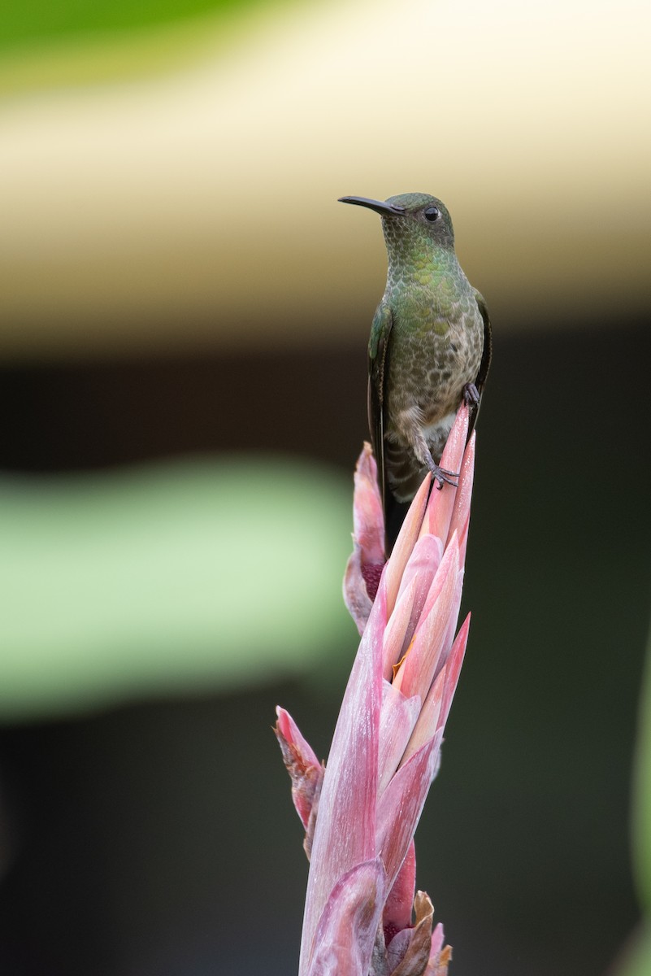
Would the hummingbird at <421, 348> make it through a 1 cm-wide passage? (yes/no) no
